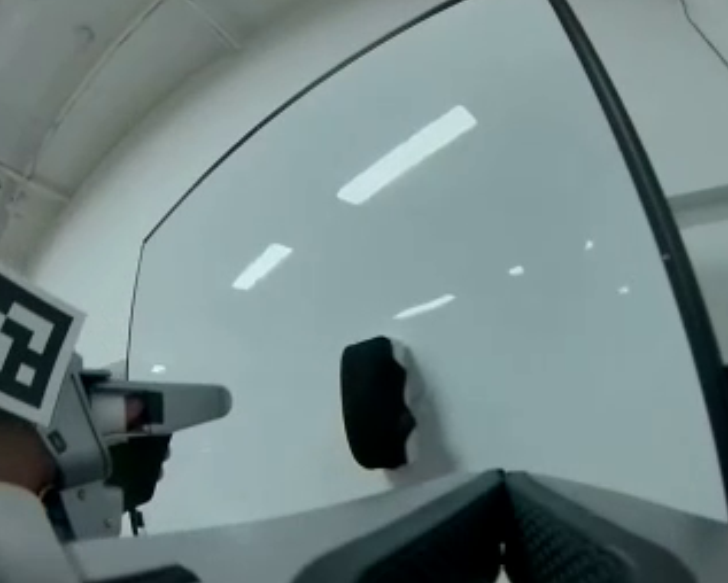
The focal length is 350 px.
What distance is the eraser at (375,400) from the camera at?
297 mm
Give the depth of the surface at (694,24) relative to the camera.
484 mm
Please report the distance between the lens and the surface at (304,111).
571 mm
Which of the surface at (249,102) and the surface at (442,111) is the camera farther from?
the surface at (249,102)
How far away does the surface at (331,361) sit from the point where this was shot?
382 mm
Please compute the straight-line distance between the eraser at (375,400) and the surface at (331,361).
97 mm
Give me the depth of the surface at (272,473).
417 mm
